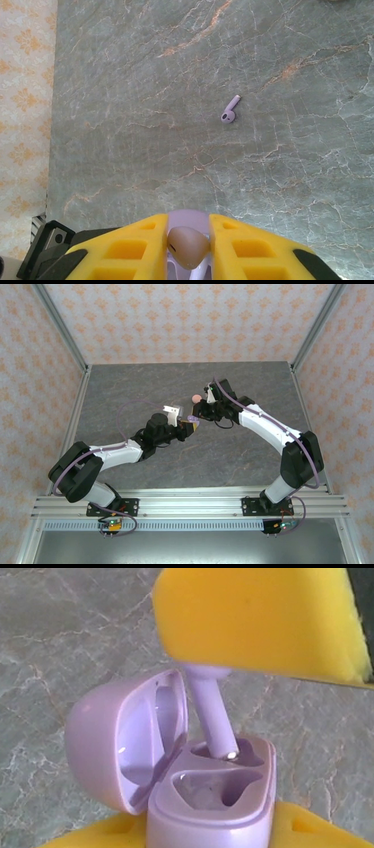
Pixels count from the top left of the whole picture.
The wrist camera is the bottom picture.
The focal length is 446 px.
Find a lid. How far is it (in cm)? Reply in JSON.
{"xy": [113, 740], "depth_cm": 6.8}
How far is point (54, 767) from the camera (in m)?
0.230
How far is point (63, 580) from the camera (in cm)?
30.2
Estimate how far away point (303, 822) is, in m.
0.079
